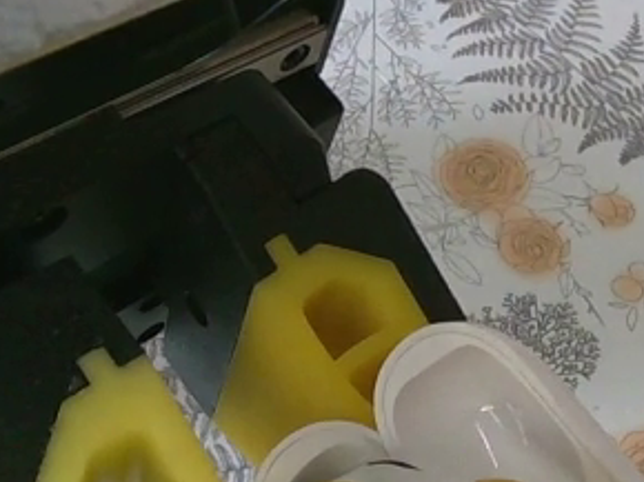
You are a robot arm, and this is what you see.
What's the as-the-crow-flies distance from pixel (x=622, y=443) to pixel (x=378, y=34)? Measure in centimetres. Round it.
23 cm
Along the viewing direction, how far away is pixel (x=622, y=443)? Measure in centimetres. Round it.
31 cm
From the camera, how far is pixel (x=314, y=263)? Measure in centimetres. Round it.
12 cm
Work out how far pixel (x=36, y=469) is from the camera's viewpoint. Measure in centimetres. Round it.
10 cm
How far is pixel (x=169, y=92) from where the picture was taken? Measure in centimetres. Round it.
12 cm
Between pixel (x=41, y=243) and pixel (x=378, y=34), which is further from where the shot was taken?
pixel (x=378, y=34)
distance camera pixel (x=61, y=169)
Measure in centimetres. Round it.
11 cm
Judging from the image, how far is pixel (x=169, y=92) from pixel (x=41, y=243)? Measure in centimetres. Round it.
3 cm
